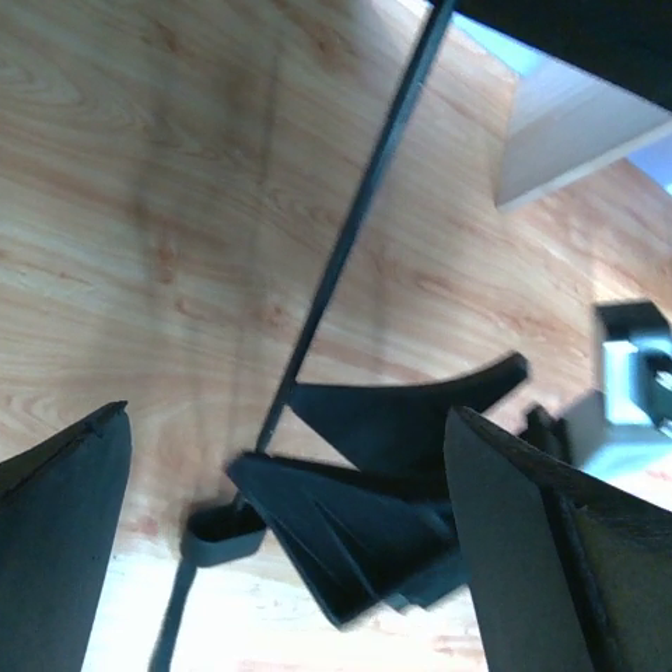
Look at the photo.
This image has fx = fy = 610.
[request] In the direction the fingers point, how far is the handle at (220, 531) ahead of the jaws?
(A) 6.2 cm
(B) 21.5 cm
(C) 11.5 cm
[reply] A
[request] Relative to the gripper, how far over to the left or right is the handle at (220, 531)?
(A) right by 4.3 cm
(B) left by 4.3 cm
[reply] B
